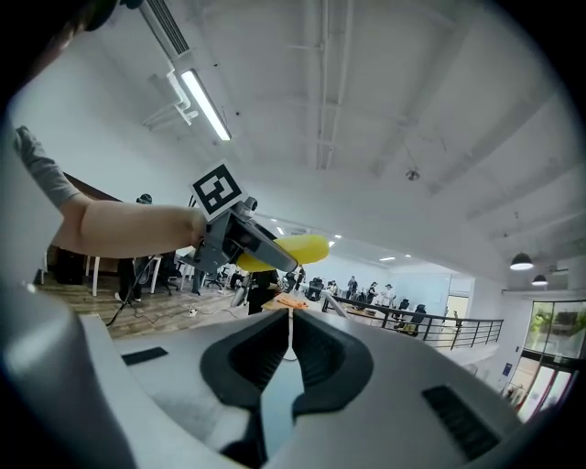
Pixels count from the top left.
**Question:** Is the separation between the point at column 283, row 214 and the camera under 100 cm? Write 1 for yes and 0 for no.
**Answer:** 0

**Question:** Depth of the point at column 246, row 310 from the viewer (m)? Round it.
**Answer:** I'd say 2.93 m.

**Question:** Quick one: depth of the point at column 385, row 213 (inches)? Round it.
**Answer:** Its depth is about 94 in.

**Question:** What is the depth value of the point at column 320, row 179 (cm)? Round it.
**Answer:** Maybe 257 cm.

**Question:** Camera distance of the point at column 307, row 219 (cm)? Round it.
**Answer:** Roughly 249 cm.

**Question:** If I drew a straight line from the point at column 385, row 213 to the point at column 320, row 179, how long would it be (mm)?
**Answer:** Estimated: 1431 mm.

